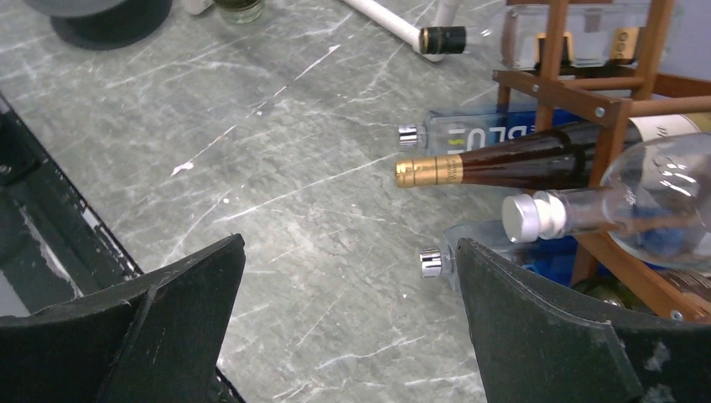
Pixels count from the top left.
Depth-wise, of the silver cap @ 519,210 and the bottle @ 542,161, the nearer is the silver cap.
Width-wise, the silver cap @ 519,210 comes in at 2.4cm.
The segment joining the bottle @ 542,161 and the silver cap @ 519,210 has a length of 12.9cm.
